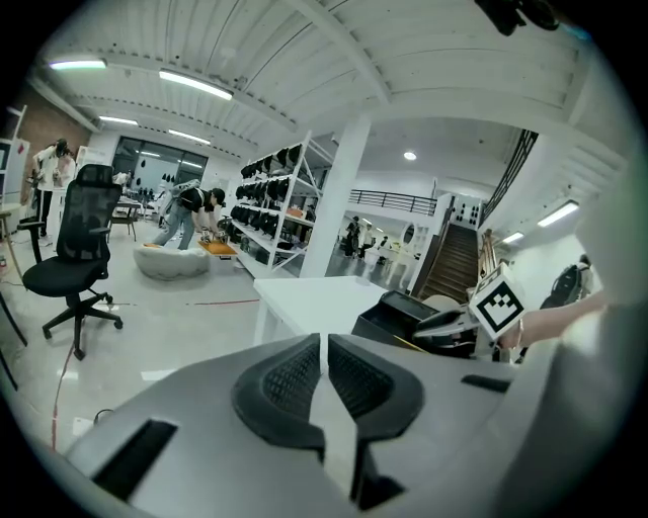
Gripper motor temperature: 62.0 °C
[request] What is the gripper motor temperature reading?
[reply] The gripper motor temperature reads 62.0 °C.
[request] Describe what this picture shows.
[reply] A wide-angle view past a gripper's black fingers shows a bright, white indoor workspace with an office chair, a white table, shelves of dark items, a staircase and several people.
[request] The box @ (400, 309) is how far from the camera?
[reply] 34.4 cm
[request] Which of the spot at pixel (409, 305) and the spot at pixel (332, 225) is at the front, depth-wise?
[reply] The spot at pixel (409, 305)
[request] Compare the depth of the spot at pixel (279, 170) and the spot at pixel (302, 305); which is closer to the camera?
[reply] The spot at pixel (302, 305)
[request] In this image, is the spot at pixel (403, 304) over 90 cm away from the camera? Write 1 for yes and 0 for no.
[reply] 0
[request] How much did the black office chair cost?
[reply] The photo can't tell me what the chair cost.
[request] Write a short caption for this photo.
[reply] A gripper's-eye view of a busy white workspace.
